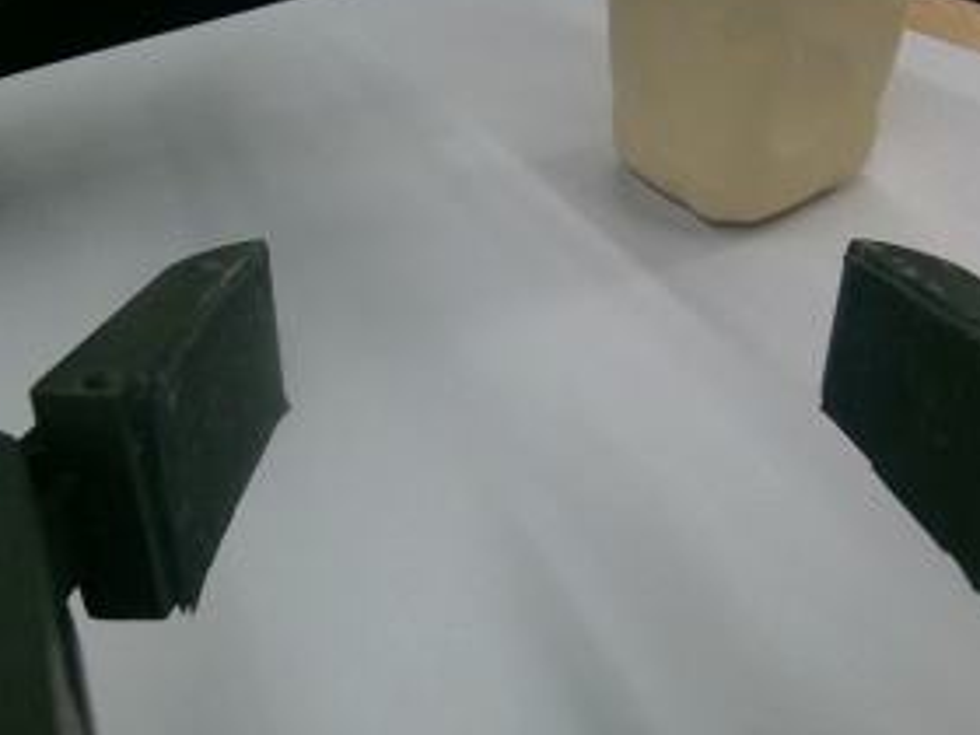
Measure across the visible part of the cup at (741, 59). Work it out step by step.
Physical span ≈ 9.7 cm
Edges: (610, 59), (894, 59)
Apparent span = 894 - 610 = 284 px
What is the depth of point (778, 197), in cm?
27.4
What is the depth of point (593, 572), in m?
0.19
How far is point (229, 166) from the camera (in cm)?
36.3
